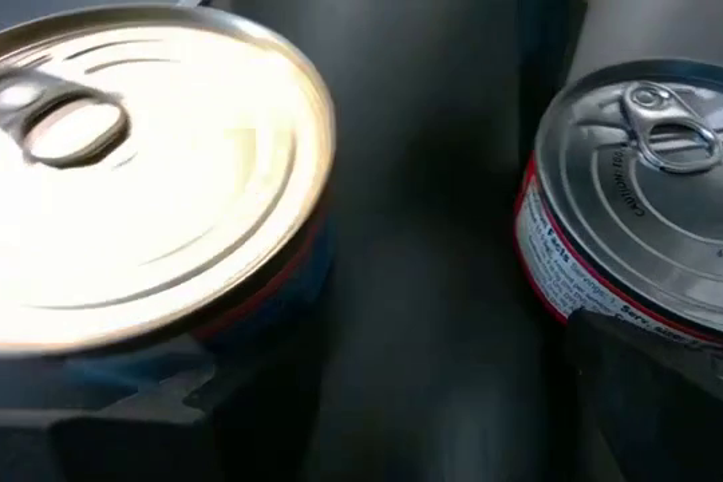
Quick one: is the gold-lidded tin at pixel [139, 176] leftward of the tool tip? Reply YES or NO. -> YES
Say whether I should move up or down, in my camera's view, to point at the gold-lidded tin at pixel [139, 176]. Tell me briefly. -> Up, as the camera sees it.
